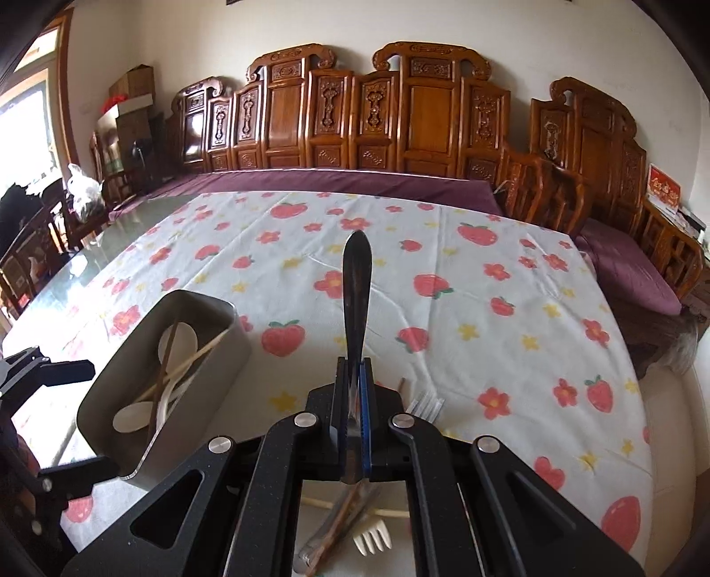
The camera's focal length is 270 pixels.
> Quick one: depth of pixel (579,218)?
493 mm
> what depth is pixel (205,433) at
207 mm
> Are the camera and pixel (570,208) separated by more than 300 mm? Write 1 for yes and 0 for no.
1
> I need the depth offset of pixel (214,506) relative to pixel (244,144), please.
-1200 mm
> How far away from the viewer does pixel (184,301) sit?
279 mm
